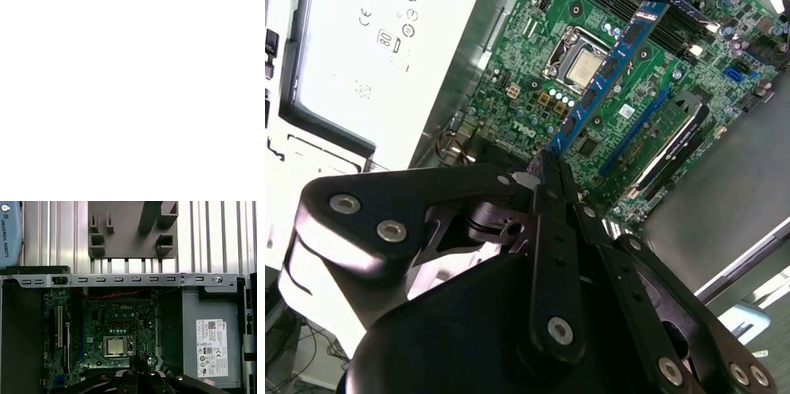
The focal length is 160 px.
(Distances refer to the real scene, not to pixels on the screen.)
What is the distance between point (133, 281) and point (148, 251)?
0.197 metres

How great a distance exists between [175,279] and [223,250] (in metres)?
0.265

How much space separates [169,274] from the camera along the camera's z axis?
20.0 cm

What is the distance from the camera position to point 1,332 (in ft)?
0.636

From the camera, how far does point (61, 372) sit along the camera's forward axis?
340mm

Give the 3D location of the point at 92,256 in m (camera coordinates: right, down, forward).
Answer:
(-0.082, -0.097, 0.364)

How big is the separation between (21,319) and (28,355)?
0.074 meters

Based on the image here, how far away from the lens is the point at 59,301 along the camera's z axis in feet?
1.136

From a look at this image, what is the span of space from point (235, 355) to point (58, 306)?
0.321m

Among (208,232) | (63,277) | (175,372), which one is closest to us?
(63,277)

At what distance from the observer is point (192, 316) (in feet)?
0.705

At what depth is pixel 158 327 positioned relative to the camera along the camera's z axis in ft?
1.171

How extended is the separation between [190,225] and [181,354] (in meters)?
0.310

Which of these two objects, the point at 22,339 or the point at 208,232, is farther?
the point at 208,232

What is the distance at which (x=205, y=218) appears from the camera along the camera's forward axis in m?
0.382

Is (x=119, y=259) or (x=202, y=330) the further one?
(x=119, y=259)

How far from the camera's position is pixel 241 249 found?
383mm

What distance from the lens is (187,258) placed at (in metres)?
0.377

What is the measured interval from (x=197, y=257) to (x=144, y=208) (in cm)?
17.8

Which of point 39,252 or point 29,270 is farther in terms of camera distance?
point 39,252

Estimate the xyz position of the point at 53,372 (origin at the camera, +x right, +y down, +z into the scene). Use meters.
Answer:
(-0.162, 0.157, 0.339)

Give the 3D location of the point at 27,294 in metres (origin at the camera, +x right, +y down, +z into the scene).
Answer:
(-0.184, -0.009, 0.287)

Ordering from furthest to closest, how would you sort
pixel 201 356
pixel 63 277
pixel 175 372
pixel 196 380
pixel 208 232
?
pixel 208 232 → pixel 175 372 → pixel 201 356 → pixel 63 277 → pixel 196 380
